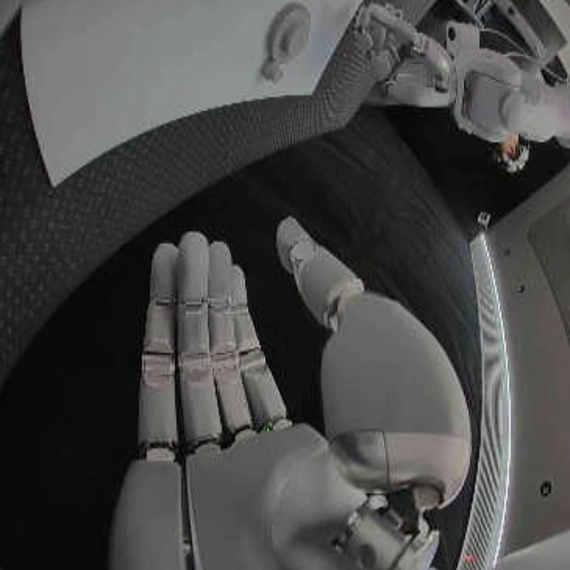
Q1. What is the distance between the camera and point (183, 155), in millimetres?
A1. Looks like 209 mm.

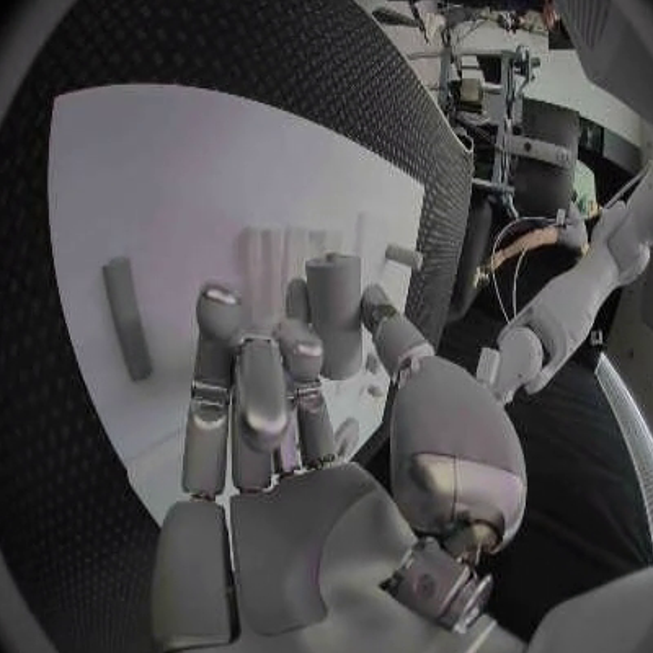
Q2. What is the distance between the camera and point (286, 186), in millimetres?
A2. Looks like 142 mm.

